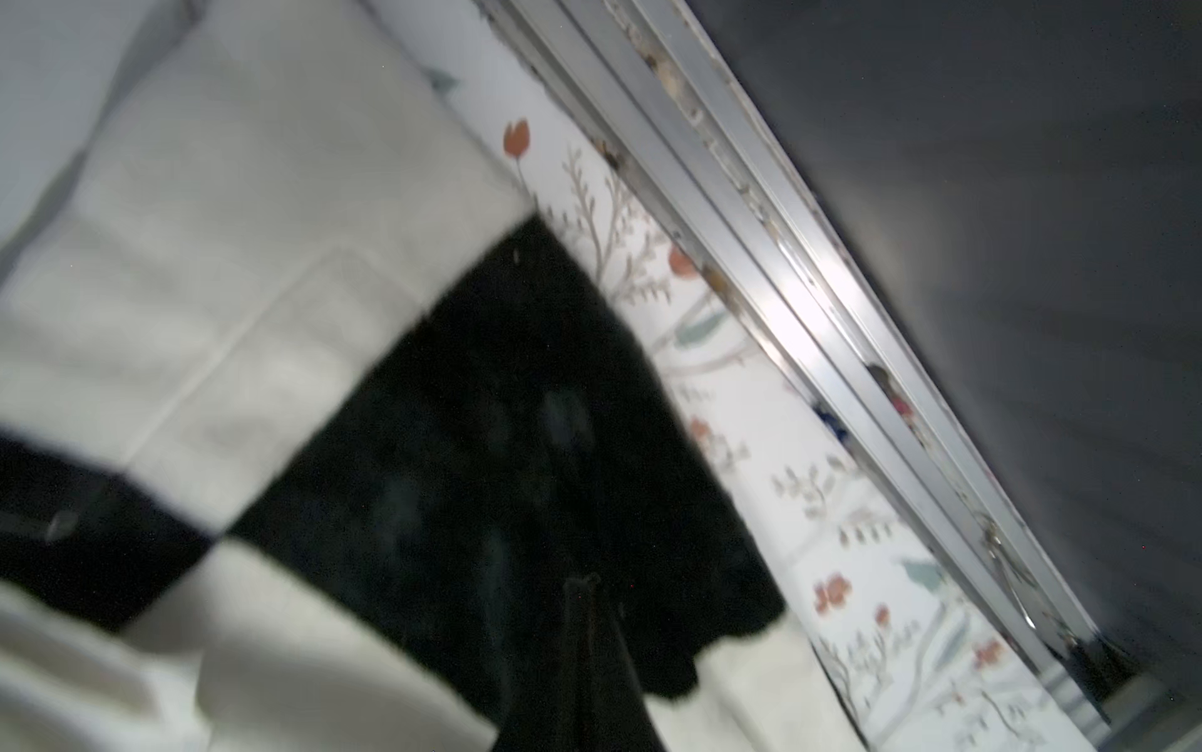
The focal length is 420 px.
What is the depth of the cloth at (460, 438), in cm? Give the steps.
Physical size ~ 14.4 cm
Endpoints: (203, 657), (610, 312)
Size in pixels = sqrt((610 - 203)**2 + (657 - 312)**2) = 534 px
Distance = focal length * physical size / size in pixels = 420 * 14.4 / 534 = 11.3 cm
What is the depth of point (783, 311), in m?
0.15
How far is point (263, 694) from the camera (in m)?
0.12
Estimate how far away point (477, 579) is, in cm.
13.1
